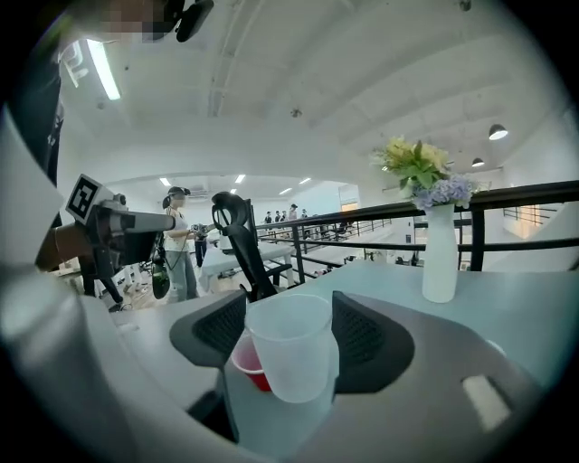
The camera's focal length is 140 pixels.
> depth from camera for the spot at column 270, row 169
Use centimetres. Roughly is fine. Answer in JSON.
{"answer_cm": 320}
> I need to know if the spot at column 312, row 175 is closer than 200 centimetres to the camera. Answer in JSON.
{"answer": false}
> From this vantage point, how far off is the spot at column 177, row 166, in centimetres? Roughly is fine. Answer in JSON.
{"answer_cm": 209}
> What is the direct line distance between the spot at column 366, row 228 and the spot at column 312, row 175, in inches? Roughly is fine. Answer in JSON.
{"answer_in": 118}
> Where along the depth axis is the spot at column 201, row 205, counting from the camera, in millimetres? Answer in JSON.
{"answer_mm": 4796}
